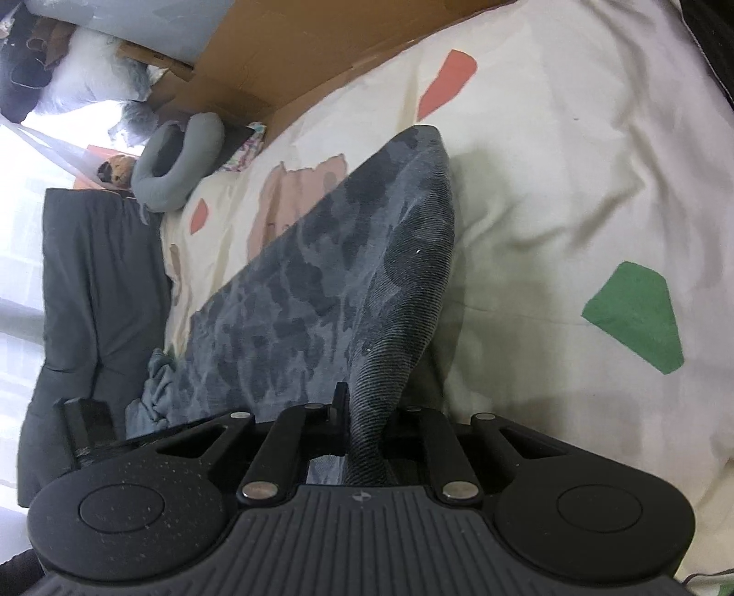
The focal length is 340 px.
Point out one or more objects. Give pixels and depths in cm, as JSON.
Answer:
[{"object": "dark folded cushion", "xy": [92, 298], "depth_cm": 65.6}, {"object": "sheet", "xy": [574, 184], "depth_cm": 12.9}, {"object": "grey neck pillow", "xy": [179, 161], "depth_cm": 59.9}]

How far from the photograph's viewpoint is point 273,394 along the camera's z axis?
243 millimetres

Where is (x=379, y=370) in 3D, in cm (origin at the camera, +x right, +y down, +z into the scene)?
(0.4, 2.0, 10.6)

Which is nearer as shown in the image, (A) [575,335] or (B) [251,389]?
(A) [575,335]

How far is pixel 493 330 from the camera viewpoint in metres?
0.15

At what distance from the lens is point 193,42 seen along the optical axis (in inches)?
17.97

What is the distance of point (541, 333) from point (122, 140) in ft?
3.10

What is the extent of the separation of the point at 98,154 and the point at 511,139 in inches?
41.19

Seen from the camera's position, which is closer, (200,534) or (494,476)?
(200,534)

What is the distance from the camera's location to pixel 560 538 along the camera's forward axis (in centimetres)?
4.0

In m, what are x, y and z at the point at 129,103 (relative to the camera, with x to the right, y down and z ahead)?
(-0.567, -0.484, 0.549)

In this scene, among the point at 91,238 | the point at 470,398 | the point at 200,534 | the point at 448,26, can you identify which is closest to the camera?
the point at 200,534

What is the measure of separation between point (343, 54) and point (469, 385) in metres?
0.47

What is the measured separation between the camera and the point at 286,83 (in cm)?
51.6

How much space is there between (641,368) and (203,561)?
13.8cm

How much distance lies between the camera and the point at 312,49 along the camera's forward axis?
0.40 meters

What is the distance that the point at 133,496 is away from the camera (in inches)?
1.79

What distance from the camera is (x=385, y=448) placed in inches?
3.60
